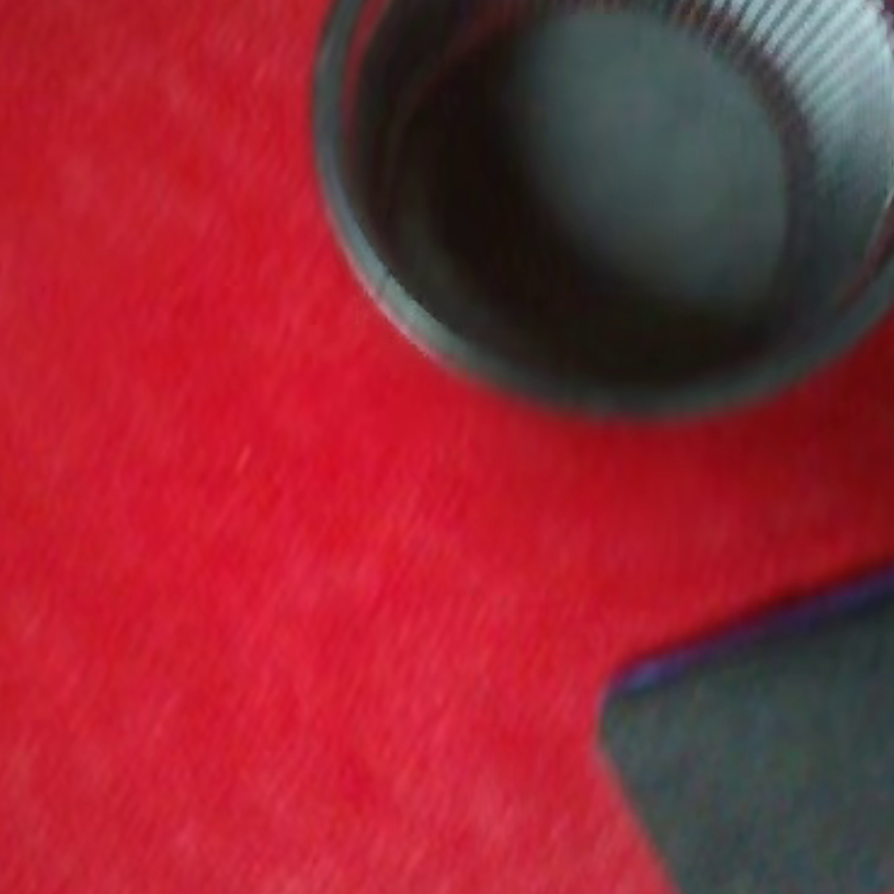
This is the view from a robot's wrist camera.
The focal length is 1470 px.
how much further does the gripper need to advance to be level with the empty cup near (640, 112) 6.8 inches
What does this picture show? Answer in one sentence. A blurry close-up shows a dark, round, open container with ridged inner sides on a red surface, with the corner of a flat dark grey object with a purple-blue edge at the lower right.
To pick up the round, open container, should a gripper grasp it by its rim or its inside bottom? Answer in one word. Rim
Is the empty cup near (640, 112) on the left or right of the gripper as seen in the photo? right
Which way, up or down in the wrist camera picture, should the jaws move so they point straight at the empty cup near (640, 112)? up
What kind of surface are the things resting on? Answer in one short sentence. They are on a plain red surface that looks like cloth or felt.
